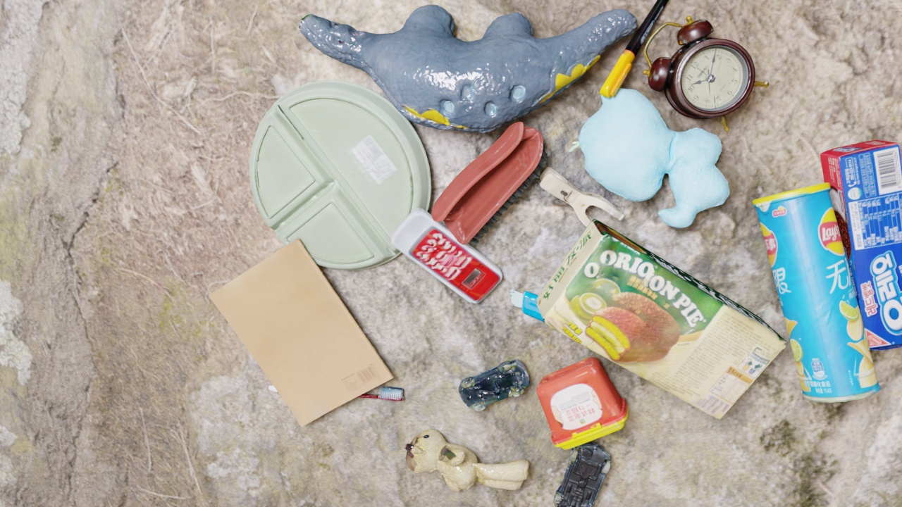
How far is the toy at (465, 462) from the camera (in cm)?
81.2
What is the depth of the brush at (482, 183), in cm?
70.7
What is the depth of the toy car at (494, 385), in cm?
78.9
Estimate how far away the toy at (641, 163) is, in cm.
68.2
